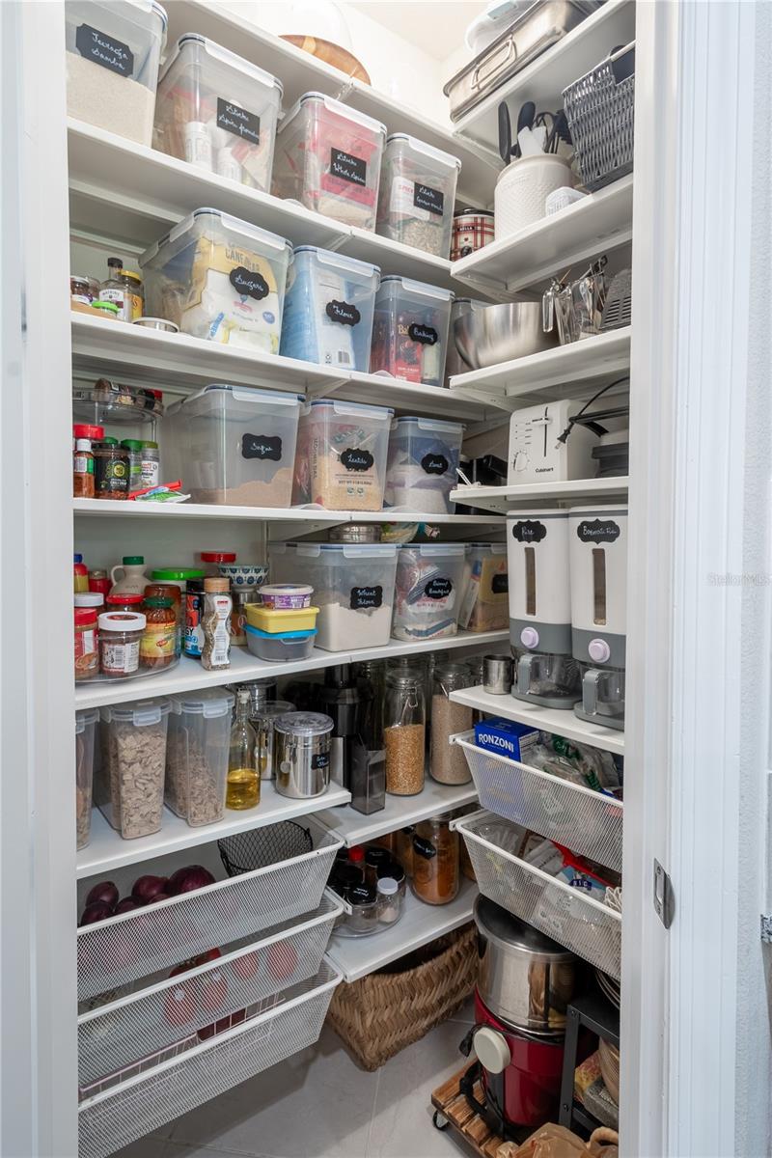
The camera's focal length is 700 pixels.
The true width of the clear plastic storage container located at (218, 111) is 0.2 metres.
The true width of the stainless steel pot located at (522, 972) is 0.2 metres.
From one end to the other, the stainless steel pot located at (522, 972) is roughly 0.3 metres.
The estimated length of the cereal dispenser located at (598, 610) is 0.4 metres.
From the lens, the wire basket located at (540, 894) is about 1.2 metres away.
